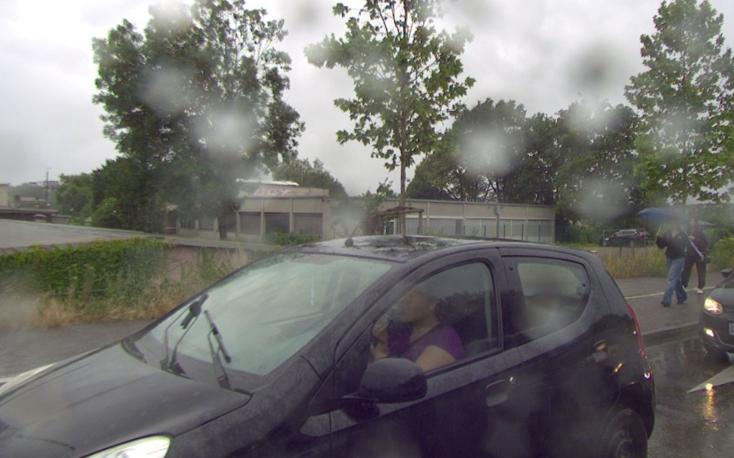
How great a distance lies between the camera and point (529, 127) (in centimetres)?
7078

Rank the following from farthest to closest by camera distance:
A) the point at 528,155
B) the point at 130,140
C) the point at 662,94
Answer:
the point at 528,155 > the point at 130,140 > the point at 662,94

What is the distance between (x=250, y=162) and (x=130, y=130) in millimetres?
6462

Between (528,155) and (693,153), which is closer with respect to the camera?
(693,153)

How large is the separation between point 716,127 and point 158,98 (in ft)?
81.7

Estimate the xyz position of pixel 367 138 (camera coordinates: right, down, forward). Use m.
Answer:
(0.02, -1.75, 12.36)

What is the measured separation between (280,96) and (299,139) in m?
2.90

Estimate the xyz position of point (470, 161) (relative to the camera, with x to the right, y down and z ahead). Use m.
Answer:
(12.76, -8.00, 75.22)

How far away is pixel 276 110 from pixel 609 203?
36.9 metres

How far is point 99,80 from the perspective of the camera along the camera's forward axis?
30.6 m

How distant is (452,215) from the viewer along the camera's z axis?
183 ft

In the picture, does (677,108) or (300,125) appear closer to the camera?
(677,108)

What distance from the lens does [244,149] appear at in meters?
39.0

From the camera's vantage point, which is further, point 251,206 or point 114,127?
point 251,206

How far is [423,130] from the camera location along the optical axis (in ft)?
39.7

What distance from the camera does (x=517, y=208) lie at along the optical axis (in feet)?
202

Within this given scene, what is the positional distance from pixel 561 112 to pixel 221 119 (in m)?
42.3

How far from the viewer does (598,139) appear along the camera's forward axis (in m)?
61.5

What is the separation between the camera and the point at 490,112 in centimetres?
7307

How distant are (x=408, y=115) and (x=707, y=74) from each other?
1158cm

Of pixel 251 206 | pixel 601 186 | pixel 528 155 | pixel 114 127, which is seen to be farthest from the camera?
pixel 528 155

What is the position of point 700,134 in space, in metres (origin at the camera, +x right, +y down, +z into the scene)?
(10.24, -2.80, 18.55)

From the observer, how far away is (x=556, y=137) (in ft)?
241
